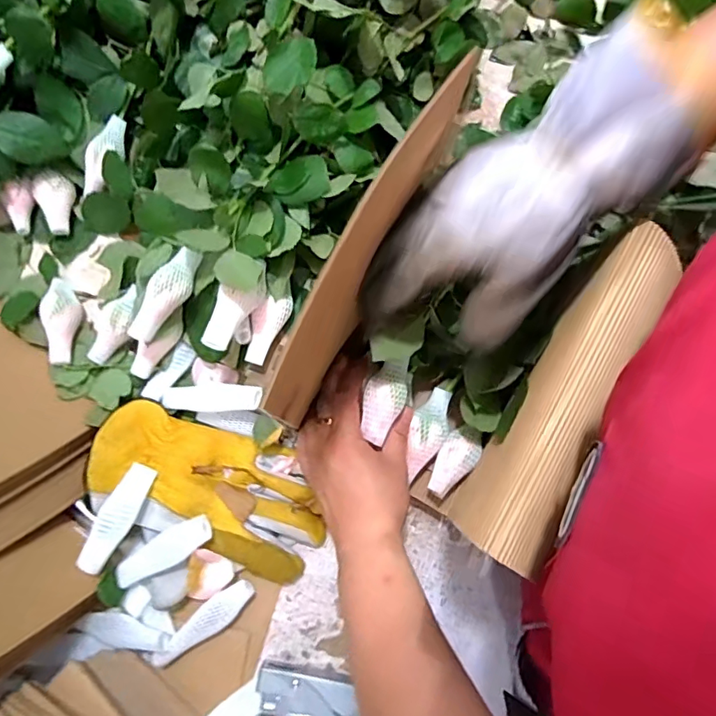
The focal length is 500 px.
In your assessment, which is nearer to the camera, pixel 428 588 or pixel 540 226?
pixel 540 226

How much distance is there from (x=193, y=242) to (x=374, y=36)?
24.5cm

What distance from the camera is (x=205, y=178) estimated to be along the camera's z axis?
1.388 feet

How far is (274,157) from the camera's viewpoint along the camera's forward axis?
0.443 m

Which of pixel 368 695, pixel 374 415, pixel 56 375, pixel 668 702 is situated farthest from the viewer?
pixel 56 375

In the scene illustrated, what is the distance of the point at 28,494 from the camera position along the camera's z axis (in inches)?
16.03

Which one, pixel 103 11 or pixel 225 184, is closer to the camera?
pixel 225 184

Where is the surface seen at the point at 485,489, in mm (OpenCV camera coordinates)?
(80, 82, 316)

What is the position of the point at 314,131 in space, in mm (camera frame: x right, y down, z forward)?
(-37, -195, 434)

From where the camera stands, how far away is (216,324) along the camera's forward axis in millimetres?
400

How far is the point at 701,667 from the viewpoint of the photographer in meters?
0.138

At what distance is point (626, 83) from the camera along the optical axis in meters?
0.247

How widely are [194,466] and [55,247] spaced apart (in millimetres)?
276

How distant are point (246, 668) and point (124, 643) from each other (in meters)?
0.103

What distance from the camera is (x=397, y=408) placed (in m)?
0.379

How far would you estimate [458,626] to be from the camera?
0.424m

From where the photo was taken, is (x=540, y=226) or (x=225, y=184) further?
(x=225, y=184)

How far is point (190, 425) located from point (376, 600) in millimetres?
231

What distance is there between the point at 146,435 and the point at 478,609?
32.1 cm

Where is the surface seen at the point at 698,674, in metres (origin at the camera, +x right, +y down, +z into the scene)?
(0.093, 0.087, 0.138)

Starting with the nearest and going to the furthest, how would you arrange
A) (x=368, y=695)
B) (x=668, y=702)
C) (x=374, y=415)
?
(x=668, y=702)
(x=368, y=695)
(x=374, y=415)

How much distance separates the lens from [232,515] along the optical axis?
42.0 centimetres

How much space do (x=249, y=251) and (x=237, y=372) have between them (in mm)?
109
